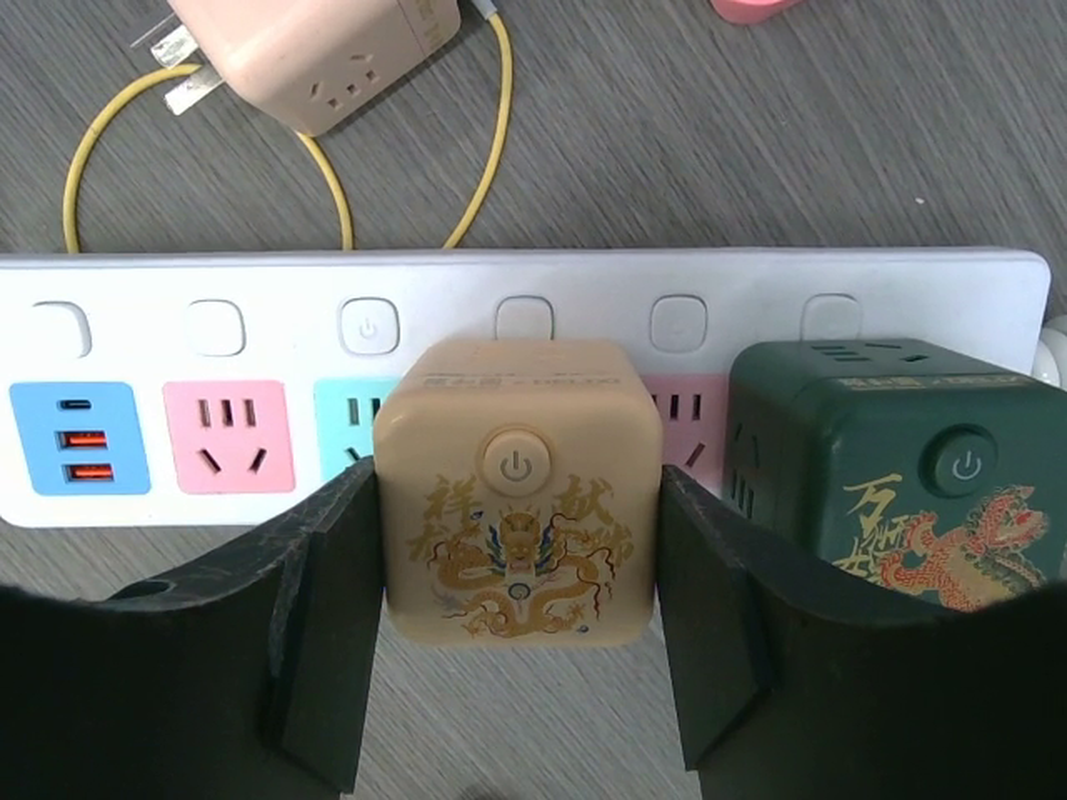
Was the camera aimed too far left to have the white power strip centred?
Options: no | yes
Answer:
no
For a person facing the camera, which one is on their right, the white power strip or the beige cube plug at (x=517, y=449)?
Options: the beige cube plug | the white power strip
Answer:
the white power strip
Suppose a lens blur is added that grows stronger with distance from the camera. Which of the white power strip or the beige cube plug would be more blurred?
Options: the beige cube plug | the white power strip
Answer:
the white power strip
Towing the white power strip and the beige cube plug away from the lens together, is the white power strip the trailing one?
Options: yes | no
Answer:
no
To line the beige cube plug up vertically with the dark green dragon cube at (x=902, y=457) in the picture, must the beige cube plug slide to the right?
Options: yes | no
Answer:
yes
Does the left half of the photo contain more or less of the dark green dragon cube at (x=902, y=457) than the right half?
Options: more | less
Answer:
less
